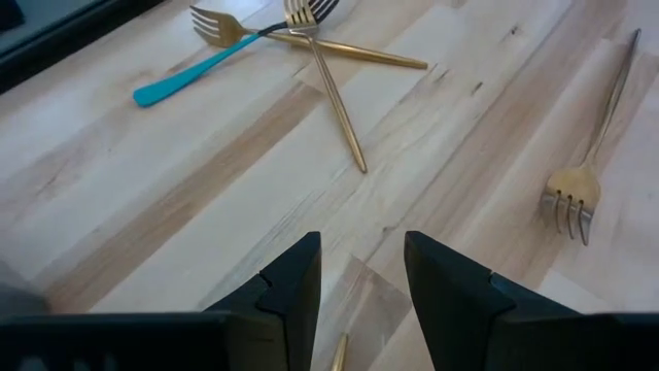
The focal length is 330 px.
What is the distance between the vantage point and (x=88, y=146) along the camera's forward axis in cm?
24.4

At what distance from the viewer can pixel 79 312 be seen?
7.35 inches

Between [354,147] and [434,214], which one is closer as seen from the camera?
[434,214]

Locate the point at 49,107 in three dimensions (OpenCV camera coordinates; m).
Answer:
(-0.231, -0.066, 0.270)

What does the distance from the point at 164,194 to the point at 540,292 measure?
22.6 centimetres

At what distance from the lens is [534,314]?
0.187ft

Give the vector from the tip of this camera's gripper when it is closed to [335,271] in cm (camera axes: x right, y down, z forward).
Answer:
(-0.9, 2.6, 7.2)

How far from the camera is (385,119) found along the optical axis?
0.771ft

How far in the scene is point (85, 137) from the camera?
249 mm

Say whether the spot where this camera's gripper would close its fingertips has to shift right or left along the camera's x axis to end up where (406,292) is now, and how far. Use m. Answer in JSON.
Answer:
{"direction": "right", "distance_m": 0.028}

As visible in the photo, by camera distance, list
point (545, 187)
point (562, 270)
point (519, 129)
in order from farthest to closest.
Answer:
point (519, 129) > point (545, 187) > point (562, 270)

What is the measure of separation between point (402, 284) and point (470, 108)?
0.446 ft

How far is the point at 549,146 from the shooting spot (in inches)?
8.35

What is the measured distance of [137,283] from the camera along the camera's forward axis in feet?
0.612

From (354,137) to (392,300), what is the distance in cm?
10.7

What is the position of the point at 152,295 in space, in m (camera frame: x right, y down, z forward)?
(-0.099, 0.058, 0.182)

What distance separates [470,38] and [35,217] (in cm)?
34.3

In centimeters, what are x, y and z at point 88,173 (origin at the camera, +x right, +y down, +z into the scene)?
(-17.1, -1.1, 23.1)

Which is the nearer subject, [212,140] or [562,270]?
[562,270]

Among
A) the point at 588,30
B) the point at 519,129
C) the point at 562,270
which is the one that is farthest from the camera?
the point at 588,30

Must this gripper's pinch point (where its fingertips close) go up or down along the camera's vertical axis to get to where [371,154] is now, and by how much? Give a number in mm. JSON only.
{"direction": "up", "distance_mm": 42}

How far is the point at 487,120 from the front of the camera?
22.7cm

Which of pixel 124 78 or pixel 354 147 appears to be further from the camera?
pixel 124 78

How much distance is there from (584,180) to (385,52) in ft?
0.554

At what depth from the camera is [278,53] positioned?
28.2 centimetres

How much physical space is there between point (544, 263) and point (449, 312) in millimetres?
131

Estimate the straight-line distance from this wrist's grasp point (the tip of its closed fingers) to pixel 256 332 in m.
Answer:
0.068
